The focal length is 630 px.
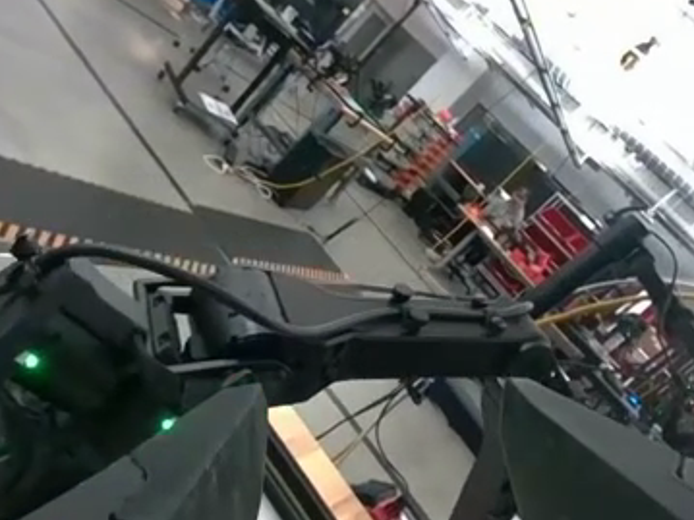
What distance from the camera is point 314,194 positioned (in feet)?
15.13

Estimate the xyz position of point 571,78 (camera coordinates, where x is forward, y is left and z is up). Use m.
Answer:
(5.216, -1.820, 1.474)

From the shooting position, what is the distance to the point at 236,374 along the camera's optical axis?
0.996 ft

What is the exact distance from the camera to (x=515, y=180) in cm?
527.8

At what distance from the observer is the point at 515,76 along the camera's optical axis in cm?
523.9

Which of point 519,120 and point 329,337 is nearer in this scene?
point 329,337

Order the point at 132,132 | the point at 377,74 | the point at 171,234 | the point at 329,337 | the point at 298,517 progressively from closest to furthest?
the point at 329,337
the point at 298,517
the point at 171,234
the point at 132,132
the point at 377,74

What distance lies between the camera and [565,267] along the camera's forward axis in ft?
3.61

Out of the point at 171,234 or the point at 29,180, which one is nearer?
the point at 29,180

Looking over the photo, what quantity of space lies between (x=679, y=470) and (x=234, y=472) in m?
0.05

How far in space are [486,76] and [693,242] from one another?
2091 mm

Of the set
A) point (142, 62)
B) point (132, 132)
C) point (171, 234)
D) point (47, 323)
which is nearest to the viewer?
point (47, 323)

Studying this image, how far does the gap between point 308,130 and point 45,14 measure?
178.0cm

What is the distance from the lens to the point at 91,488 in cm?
6.5

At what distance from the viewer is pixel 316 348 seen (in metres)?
0.32

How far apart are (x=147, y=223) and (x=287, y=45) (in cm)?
201.3

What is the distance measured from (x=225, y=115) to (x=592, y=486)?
180.78 inches

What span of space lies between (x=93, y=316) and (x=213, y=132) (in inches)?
171.00

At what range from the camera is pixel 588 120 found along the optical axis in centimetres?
520.3

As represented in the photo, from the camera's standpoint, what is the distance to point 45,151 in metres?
2.63

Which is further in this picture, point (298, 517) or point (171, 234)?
point (171, 234)

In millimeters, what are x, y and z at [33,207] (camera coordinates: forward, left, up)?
(2277, 1154, 191)

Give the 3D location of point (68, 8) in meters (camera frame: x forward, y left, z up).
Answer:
(4.129, 1.832, 1.648)
